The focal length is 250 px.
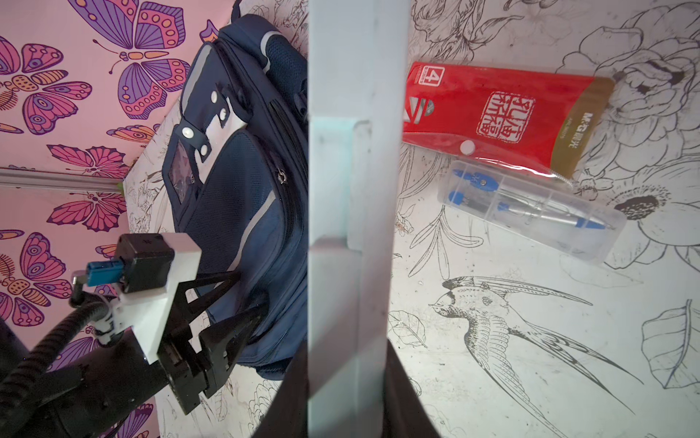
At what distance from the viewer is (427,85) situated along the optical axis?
0.254 m

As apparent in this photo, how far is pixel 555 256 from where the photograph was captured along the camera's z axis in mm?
204

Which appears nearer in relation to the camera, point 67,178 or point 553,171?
point 553,171

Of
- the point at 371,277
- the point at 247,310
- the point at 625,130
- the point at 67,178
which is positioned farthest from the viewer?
the point at 67,178

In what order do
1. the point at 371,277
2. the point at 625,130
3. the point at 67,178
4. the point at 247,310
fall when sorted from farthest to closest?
1. the point at 67,178
2. the point at 247,310
3. the point at 625,130
4. the point at 371,277

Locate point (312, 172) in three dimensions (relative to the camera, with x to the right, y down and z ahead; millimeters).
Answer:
(-8, -10, 62)

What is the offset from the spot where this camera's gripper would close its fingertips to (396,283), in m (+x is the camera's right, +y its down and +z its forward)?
(0.061, 0.024, 0.184)

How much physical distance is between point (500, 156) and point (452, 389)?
21.6 centimetres

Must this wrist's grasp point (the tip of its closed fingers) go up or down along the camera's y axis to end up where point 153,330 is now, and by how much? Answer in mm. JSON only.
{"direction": "down", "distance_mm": 37}

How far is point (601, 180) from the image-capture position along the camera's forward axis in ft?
0.624

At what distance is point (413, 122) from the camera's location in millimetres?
263

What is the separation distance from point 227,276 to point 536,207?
312 mm

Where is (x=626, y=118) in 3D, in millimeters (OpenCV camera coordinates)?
(210, -66, 183)

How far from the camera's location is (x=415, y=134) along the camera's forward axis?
26.1 centimetres

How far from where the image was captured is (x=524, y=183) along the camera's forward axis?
0.706 ft

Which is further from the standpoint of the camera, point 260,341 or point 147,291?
point 260,341

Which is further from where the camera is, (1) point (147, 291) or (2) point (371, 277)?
(1) point (147, 291)

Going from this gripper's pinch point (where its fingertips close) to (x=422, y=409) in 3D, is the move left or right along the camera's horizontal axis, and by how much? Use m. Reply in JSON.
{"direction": "right", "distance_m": 0.021}

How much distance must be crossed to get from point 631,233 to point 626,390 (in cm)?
10.8

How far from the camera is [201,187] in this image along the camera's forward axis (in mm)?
343

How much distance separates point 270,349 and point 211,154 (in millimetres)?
240

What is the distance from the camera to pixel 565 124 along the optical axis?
7.78 inches

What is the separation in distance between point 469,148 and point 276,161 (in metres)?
0.188

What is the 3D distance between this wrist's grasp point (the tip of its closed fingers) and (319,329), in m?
0.033

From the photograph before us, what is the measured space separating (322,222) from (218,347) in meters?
0.213

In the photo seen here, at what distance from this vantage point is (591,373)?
19.2 centimetres

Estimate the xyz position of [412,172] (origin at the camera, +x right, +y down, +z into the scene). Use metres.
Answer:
(0.076, -0.042, 0.270)
